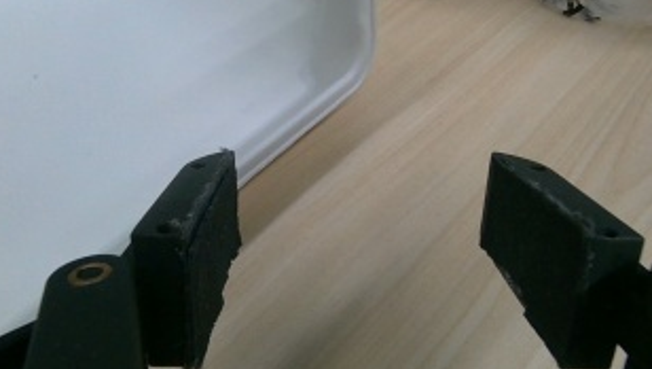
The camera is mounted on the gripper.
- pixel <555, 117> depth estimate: 18.9 cm
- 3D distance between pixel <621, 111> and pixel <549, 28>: 5.1 cm
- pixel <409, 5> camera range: 21.6 cm
